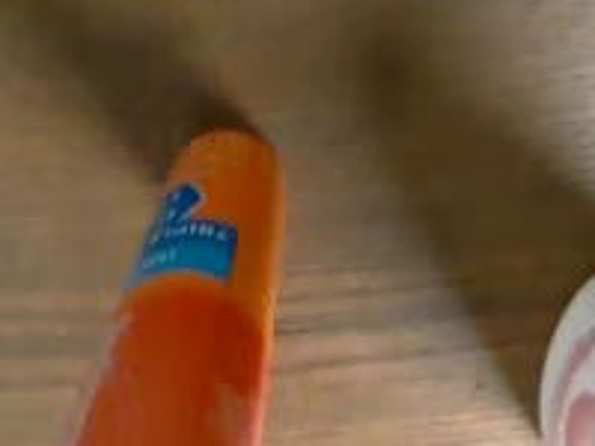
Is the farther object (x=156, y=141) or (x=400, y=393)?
(x=400, y=393)

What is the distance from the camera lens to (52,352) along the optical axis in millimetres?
248

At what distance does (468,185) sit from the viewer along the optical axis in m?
0.23

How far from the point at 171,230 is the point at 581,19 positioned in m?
0.10

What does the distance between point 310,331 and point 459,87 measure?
7.1cm

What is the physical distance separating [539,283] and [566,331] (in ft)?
0.04

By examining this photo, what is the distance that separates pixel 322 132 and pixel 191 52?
3.5 cm

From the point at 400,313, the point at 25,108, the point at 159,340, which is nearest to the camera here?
the point at 159,340

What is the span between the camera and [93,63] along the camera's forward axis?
215 millimetres

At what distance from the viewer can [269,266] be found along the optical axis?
182 mm

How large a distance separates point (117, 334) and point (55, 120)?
0.09m

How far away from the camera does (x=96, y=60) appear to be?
0.21m

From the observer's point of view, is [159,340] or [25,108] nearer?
[159,340]

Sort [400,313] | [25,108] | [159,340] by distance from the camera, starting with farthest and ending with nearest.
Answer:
[400,313] → [25,108] → [159,340]

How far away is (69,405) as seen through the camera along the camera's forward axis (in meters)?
0.26

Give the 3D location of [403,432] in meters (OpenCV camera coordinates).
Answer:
(0.026, 0.052, 0.255)

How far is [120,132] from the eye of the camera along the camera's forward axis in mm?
222

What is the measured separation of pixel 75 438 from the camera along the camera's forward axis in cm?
12.7

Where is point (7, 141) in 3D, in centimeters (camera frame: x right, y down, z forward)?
(-6.9, -1.9, 22.4)

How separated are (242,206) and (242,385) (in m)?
0.05

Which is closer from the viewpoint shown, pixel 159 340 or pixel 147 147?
pixel 159 340

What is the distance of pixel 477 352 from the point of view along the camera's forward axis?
9.63 inches

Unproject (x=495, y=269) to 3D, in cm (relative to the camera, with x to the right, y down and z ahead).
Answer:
(4.6, 1.0, 23.5)
